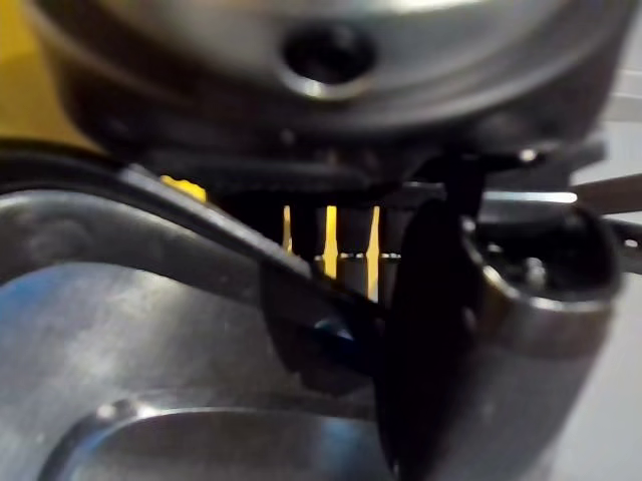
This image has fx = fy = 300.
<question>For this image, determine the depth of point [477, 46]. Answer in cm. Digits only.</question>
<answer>3.9</answer>
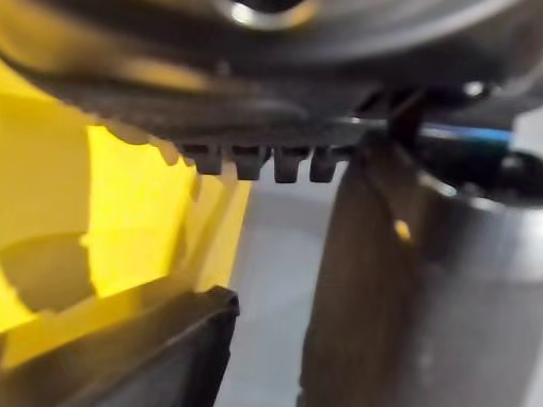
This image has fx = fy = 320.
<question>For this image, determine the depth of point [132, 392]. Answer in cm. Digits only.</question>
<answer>9.3</answer>
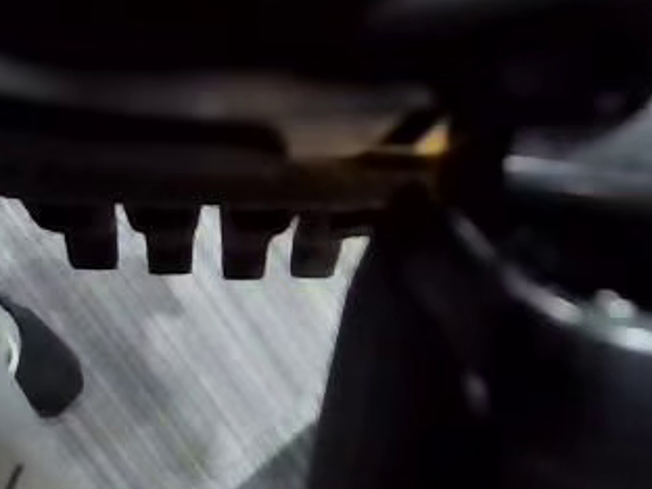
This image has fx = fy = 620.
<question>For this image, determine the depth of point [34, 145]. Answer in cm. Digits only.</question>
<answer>5.8</answer>
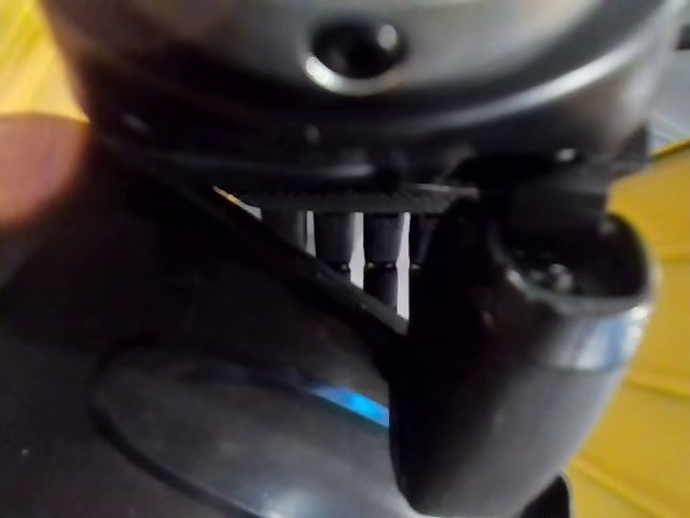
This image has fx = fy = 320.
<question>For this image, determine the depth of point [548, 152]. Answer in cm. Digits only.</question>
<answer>4.7</answer>
